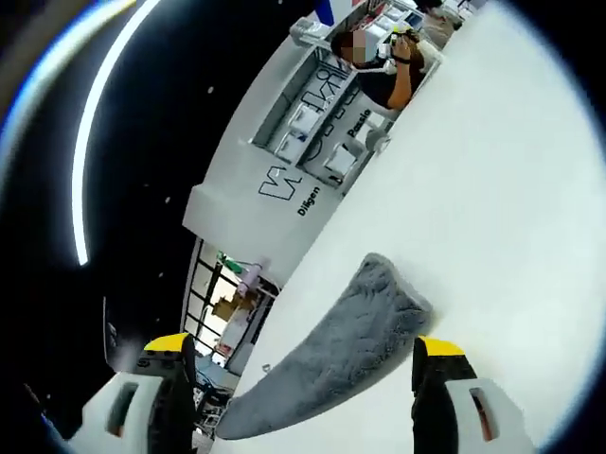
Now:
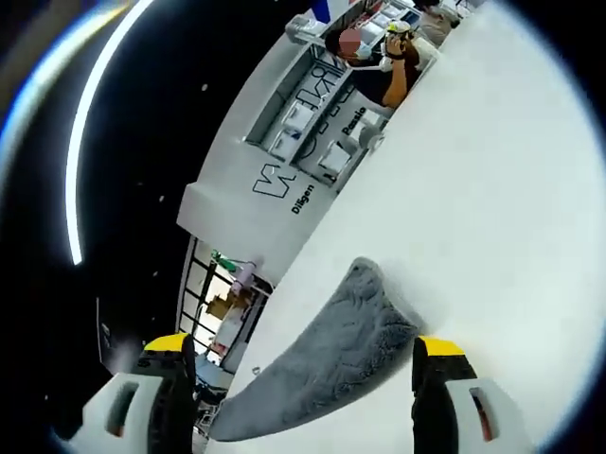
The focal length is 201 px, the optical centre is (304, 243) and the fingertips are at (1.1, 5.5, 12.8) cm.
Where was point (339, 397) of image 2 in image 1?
[355, 384]
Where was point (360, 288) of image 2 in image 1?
[371, 281]
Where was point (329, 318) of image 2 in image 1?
[341, 312]
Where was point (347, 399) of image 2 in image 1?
[362, 386]
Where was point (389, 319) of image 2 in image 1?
[402, 305]
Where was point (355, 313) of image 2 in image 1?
[368, 305]
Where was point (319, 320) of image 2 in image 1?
[331, 314]
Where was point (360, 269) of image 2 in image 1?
[371, 264]
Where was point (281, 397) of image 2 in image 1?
[295, 390]
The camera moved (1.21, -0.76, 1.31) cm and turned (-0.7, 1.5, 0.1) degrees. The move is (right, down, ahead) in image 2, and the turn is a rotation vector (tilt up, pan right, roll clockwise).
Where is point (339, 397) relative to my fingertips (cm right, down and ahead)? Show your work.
Match in image 1: (355, 384)
Lens distortion: too large to triangulate
Depth by eye ≈ 13.6 cm
Right of the camera ≈ 3.1 cm
Down from the camera ≈ 13.6 cm
From the fingertips = (right, down, depth) - fingertips = (3.1, 13.6, 13.6) - (1.1, 5.5, 12.8) = (2.0, 8.1, 0.8) cm
Between the fingers? no
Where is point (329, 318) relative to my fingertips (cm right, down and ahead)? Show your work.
Match in image 1: (341, 312)
Lens distortion: small
Corrected for the turn = (341, 312) rotated by (0.7, -1.5, -0.1) degrees = (336, 309)
Parallax in y = 309 - 318 = -9 px, too small to triangulate
Depth by eye ≈ 24.8 cm
Right of the camera ≈ 3.2 cm
Down from the camera ≈ 9.7 cm
From the fingertips = (right, down, depth) - fingertips = (3.2, 9.7, 24.8) - (1.1, 5.5, 12.8) = (2.1, 4.2, 12.0) cm
Between the fingers? no
